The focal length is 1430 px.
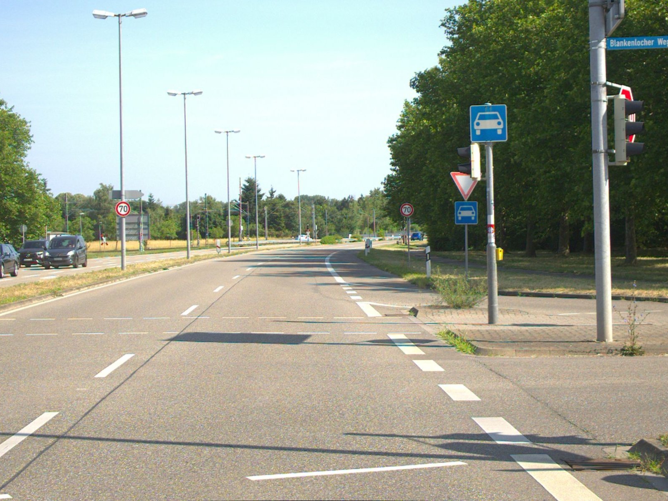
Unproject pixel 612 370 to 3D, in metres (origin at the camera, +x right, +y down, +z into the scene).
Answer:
(3.09, 1.32, 15.92)

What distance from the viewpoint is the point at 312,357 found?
17618 millimetres

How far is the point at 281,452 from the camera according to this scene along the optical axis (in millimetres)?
9945

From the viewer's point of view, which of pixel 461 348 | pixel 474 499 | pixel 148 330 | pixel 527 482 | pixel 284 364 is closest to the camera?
pixel 474 499

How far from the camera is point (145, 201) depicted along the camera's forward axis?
5633 centimetres

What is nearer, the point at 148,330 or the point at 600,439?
the point at 600,439

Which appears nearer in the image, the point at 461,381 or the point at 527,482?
the point at 527,482

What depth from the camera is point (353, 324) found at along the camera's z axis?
79.2ft

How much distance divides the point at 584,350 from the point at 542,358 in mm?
540

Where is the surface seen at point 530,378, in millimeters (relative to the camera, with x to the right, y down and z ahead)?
(2068, 1334, 15123)

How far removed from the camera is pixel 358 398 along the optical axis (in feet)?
42.7

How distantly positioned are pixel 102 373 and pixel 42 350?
342 cm

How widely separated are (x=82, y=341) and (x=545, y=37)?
3883cm

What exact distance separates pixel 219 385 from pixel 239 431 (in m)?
3.25

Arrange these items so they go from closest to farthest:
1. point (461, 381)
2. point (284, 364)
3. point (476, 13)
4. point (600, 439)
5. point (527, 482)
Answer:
point (527, 482), point (600, 439), point (461, 381), point (284, 364), point (476, 13)

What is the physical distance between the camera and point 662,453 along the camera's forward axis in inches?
371

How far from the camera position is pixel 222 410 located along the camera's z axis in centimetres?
1226

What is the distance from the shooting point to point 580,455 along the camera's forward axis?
988cm

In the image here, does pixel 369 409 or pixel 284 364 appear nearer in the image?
pixel 369 409

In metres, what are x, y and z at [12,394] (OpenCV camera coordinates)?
(-3.03, 1.35, 13.43)

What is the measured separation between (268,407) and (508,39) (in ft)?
187

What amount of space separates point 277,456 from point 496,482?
1698 mm

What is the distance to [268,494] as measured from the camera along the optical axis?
8.44 meters
